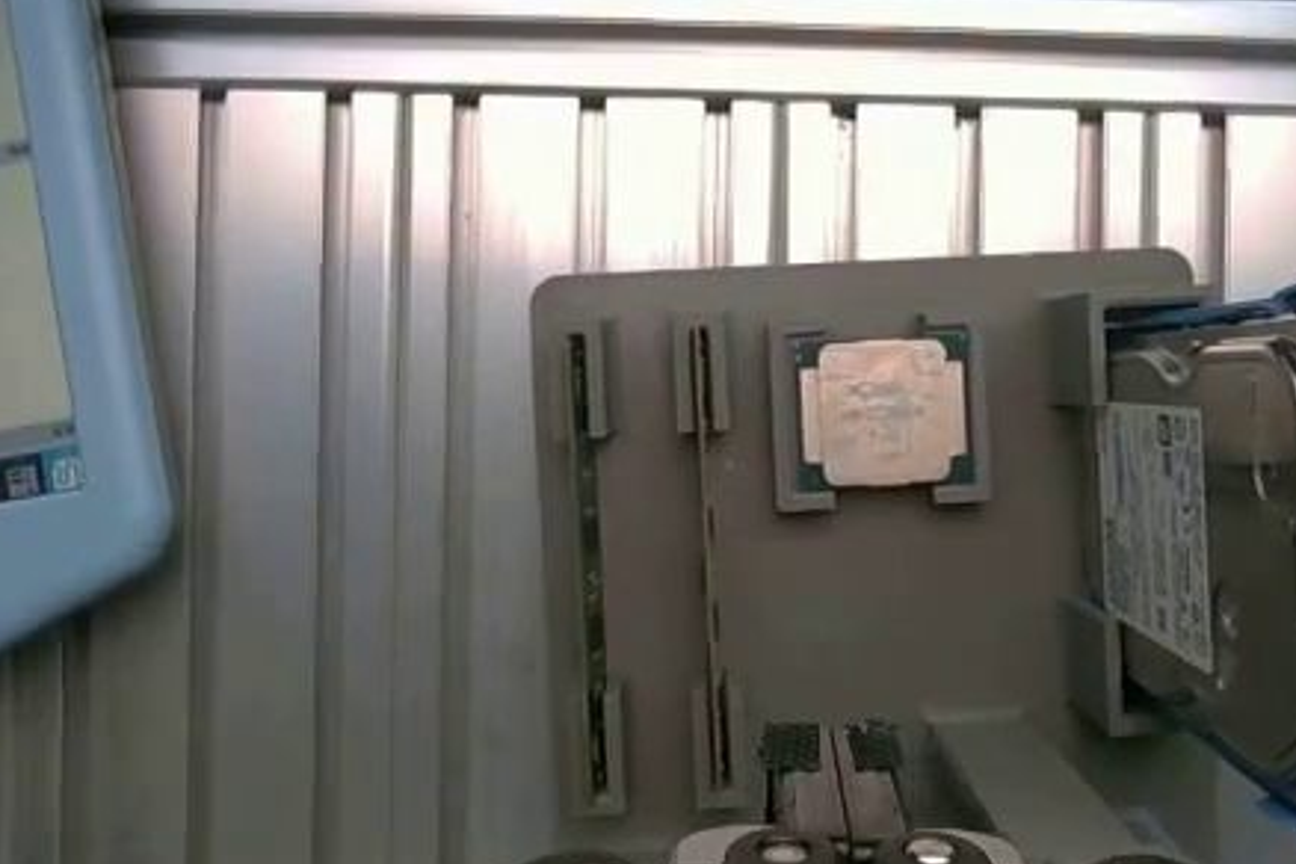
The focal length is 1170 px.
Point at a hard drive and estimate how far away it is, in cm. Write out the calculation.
Position in the image: (1270, 587)
Edge pixels: (1261, 317), (1281, 799)
Apparent size = √((1281 - 1261)² + (799 - 317)²) = 482 px
Physical size ≈ 10.2 cm
Distance from the camera = focal length × physical size / apparent size = 1170 × 10.2 / 482 = 24.8 cm
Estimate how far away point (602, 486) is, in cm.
36.1
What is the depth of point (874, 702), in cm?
36.2
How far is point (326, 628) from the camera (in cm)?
36.5
